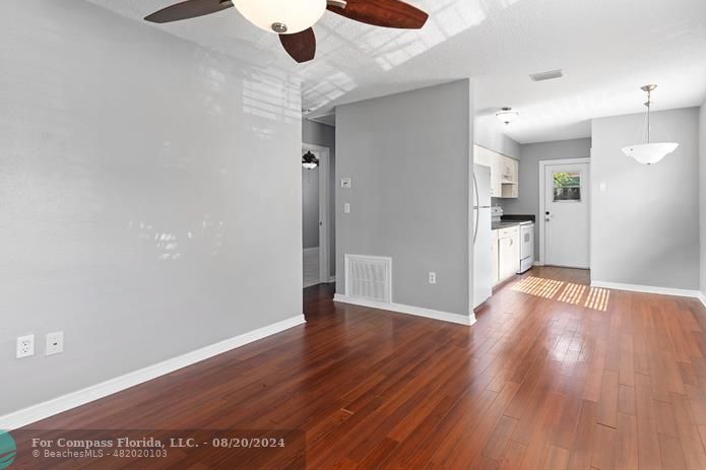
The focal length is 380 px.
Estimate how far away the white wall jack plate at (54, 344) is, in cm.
227.5
